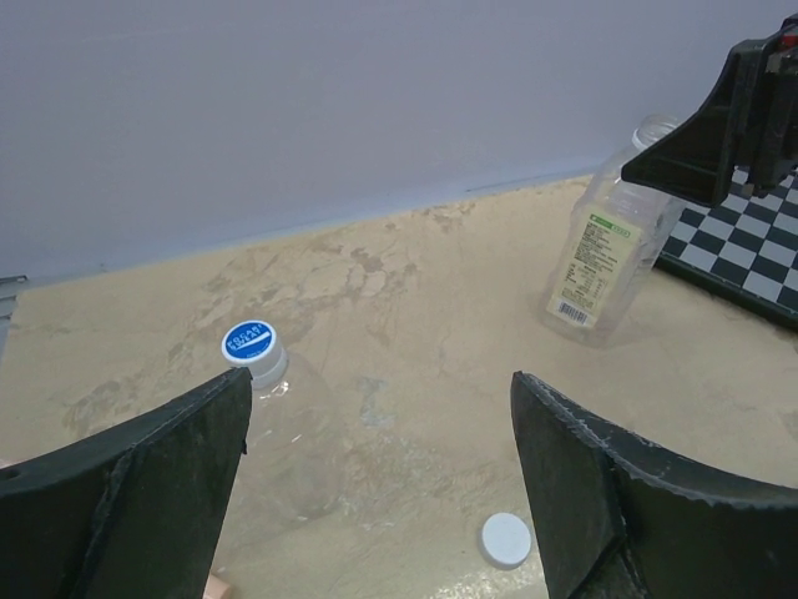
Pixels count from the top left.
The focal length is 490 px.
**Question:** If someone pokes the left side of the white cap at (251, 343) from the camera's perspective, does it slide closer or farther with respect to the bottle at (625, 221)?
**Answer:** closer

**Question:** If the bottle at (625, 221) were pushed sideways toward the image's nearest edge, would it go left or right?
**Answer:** right

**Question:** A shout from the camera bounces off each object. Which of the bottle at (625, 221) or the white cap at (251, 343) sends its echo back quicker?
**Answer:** the white cap

